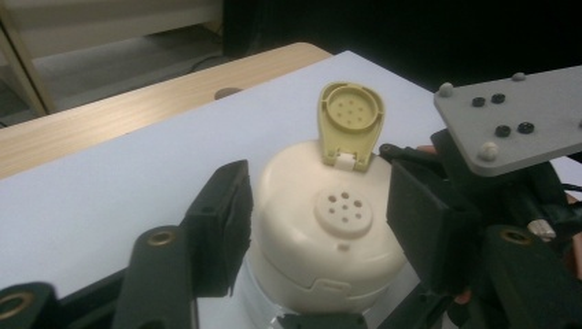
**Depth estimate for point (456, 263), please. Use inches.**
2.7 in

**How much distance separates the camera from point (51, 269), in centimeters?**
19.9 cm

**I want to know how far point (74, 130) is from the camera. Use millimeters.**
321 mm

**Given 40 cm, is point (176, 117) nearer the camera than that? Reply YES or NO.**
YES

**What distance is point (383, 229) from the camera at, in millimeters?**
116 mm

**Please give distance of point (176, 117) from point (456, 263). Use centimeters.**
31.9 cm

